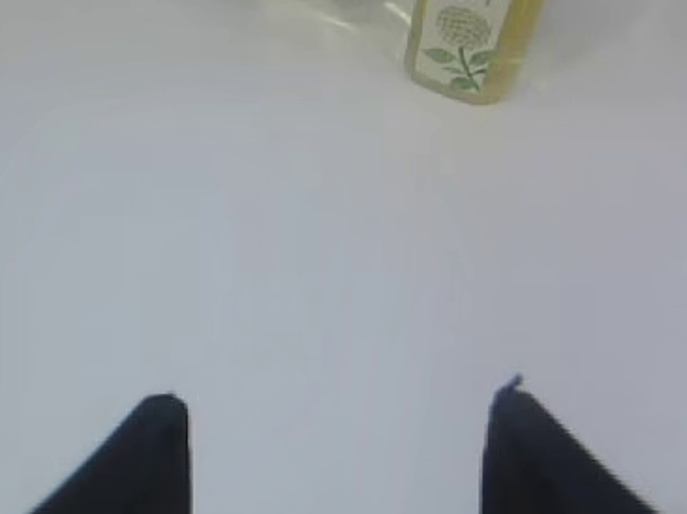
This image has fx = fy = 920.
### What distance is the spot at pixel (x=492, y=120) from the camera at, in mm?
456 mm

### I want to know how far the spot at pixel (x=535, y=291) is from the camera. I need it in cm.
40.3 cm

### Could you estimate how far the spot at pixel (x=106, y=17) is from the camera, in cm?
47.5 cm

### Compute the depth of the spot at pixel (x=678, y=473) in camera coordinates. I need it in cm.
36.3 cm

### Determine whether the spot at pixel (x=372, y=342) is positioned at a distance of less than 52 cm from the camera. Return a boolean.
True

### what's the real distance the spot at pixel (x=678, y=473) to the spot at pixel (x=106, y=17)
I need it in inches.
13.6 in

